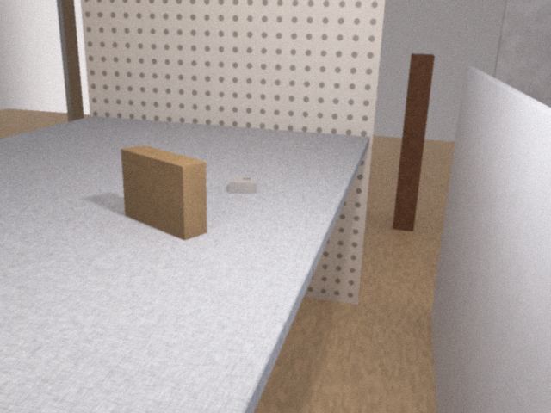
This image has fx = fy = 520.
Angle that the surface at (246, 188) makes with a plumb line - 0°
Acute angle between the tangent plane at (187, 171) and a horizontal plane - 90°
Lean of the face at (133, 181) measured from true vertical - 0°
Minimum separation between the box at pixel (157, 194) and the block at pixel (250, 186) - 195 mm
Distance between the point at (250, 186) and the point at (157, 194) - 284 mm
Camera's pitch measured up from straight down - 72°
